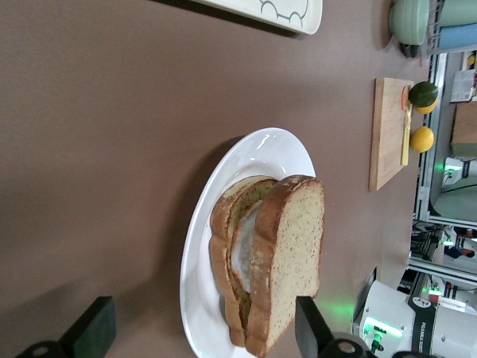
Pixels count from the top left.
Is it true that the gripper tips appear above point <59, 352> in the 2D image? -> yes
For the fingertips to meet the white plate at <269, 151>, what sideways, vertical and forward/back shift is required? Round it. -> 5 cm to the right, 8 cm up, 13 cm forward
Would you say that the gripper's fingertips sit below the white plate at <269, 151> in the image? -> yes
